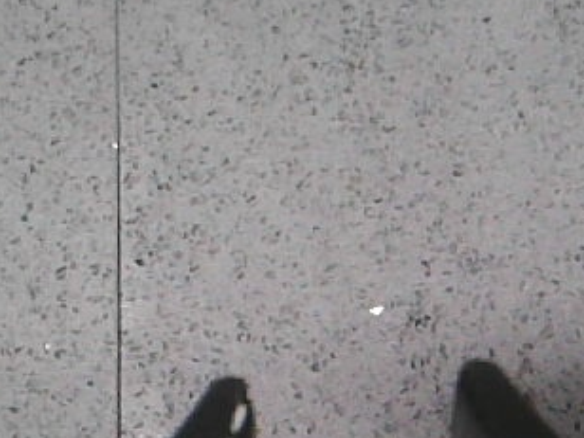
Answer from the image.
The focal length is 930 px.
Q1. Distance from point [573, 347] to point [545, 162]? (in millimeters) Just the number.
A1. 56

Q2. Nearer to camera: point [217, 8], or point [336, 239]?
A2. point [336, 239]

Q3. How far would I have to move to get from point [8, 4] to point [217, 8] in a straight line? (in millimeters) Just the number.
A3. 74

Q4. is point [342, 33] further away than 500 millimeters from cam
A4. nope

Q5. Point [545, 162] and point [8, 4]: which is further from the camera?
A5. point [8, 4]

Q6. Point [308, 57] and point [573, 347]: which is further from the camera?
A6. point [308, 57]

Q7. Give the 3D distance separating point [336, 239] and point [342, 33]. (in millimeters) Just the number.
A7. 73

